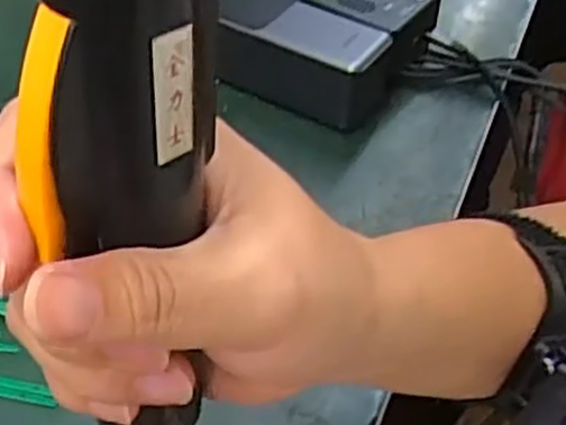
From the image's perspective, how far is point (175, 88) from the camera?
16.2 centimetres

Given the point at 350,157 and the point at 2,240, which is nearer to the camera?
the point at 2,240

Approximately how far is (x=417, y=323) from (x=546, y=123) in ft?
1.190

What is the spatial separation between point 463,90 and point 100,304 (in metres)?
0.450

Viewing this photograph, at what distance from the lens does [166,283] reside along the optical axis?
17.6cm

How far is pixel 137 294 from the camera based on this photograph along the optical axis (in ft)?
0.567

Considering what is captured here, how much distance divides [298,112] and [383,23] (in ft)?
0.269

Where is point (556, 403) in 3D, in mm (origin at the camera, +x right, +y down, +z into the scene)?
(96, 67, 288)

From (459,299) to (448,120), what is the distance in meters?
0.298

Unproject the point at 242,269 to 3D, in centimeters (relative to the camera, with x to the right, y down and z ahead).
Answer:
(-1.0, 1.4, 18.9)

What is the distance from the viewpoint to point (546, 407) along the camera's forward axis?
290mm

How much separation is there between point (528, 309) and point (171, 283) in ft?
0.562

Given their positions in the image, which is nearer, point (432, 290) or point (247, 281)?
point (247, 281)

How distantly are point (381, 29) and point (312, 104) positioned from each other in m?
0.066

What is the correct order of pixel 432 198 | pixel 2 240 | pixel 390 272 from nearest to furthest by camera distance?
pixel 2 240 < pixel 390 272 < pixel 432 198

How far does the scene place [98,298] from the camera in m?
0.168

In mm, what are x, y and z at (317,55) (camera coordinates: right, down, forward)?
(21, -98, 504)

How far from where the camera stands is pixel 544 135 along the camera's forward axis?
22.49 inches

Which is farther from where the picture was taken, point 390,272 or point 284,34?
point 284,34

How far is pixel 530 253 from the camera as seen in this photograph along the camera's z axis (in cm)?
31.0

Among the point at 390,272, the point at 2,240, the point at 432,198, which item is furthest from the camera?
the point at 432,198

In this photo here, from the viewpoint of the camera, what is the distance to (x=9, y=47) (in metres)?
0.604

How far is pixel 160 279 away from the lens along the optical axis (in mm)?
176
